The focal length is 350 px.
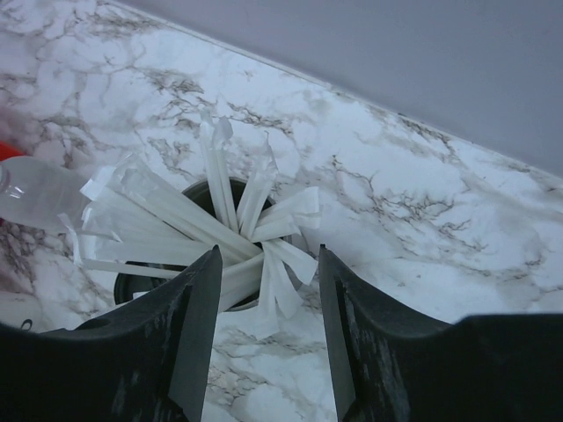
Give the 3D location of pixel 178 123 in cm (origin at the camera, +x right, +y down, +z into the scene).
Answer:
(-14.6, -12.4, 47.7)

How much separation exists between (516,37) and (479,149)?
0.17 m

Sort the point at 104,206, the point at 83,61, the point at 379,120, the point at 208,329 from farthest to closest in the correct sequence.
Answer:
the point at 83,61 > the point at 379,120 > the point at 104,206 > the point at 208,329

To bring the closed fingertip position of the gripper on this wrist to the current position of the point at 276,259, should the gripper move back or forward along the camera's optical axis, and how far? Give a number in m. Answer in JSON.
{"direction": "forward", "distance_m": 0.100}

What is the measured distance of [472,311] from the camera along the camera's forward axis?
36.3 centimetres

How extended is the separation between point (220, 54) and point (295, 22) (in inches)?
6.10

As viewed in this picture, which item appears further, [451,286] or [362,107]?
[362,107]

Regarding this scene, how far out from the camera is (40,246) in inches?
18.68

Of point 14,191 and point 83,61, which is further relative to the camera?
point 83,61

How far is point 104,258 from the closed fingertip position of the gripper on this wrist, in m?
0.13

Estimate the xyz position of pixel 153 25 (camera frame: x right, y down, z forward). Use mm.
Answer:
(-199, -287, 522)

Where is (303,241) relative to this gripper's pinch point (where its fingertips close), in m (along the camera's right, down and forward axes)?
(0.030, 0.014, 0.258)

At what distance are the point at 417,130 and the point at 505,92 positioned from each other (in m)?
0.11

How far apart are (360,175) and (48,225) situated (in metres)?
0.34

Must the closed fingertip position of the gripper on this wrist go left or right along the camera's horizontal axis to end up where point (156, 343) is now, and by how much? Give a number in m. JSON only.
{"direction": "left", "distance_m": 0.021}

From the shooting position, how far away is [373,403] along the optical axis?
0.226ft

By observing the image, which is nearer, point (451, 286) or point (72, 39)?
point (451, 286)

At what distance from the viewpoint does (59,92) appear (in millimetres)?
526

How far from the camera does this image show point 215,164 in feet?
0.84

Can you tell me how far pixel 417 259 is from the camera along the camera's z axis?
0.39m

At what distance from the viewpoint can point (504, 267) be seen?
36.7cm

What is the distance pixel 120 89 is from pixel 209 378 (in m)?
0.42

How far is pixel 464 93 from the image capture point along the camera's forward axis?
33.9 cm

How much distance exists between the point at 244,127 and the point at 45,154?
306 millimetres

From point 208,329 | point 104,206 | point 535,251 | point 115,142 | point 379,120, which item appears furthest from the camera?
point 115,142

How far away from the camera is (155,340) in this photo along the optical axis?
0.235 feet

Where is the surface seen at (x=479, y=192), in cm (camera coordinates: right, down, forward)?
(22.2, -2.3, 38.8)
